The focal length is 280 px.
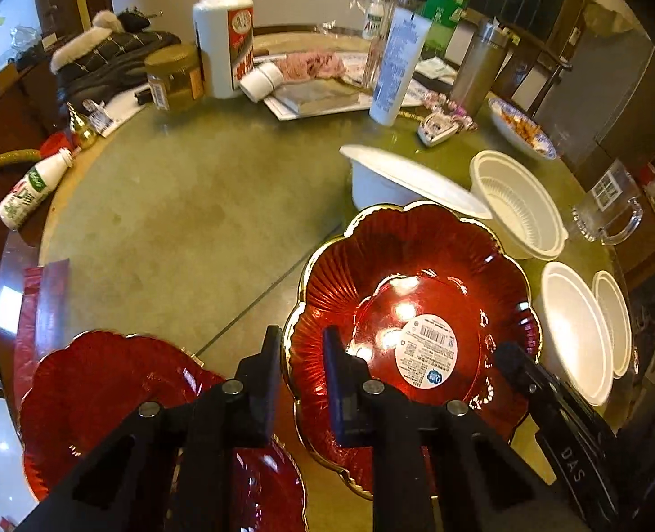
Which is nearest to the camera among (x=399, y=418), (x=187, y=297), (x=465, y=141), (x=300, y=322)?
(x=399, y=418)

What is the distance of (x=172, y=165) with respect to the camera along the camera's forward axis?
278mm

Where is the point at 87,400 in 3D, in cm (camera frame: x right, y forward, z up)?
(-15.8, 11.6, -9.2)

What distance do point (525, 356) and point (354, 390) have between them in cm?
12.6

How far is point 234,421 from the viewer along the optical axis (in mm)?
67

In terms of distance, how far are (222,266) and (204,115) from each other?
9.49 inches

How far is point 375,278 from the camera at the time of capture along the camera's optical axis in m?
0.16

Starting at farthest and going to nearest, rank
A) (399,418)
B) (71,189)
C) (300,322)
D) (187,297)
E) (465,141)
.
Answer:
(465,141) > (71,189) > (187,297) > (300,322) > (399,418)

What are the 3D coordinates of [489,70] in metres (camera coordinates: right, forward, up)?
(0.289, 0.327, 0.329)

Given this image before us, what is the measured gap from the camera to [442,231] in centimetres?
16.2

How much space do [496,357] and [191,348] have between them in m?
0.23

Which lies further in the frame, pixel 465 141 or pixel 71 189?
pixel 465 141

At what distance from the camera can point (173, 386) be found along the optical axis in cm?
13.3

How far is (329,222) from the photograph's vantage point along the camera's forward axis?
0.28 metres

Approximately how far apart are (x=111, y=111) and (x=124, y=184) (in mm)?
218

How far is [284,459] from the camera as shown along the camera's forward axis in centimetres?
11.6

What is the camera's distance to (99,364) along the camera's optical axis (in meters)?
0.12

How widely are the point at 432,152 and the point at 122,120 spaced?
0.47 m

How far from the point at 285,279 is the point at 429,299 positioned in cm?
12.9

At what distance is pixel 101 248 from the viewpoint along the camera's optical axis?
0.713 feet

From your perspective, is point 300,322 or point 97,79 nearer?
point 300,322

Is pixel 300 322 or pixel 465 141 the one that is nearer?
pixel 300 322

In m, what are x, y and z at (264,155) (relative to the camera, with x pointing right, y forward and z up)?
(-0.073, 0.305, 0.131)
